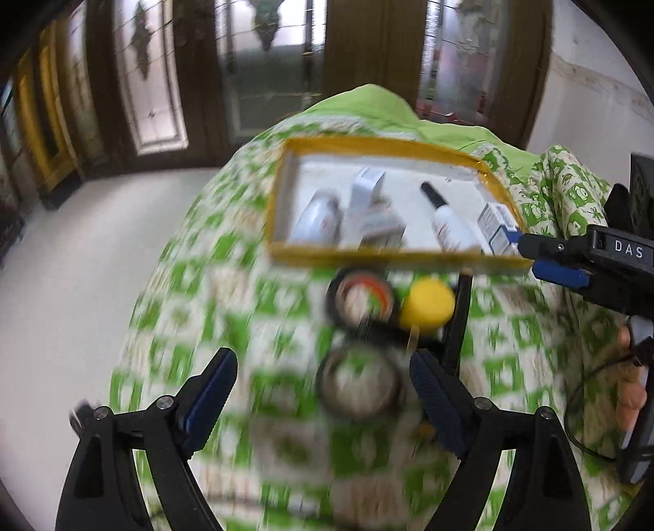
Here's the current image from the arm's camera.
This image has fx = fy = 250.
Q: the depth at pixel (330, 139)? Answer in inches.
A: Around 11.6 in
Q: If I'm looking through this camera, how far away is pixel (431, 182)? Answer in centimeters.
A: Around 31.5 cm
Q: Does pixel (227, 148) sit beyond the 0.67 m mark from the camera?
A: Yes
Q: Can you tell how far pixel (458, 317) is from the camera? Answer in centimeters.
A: Around 17.8 cm
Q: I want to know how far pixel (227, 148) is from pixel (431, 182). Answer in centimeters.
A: Around 126.5 cm
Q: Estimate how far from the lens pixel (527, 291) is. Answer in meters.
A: Around 0.217 m
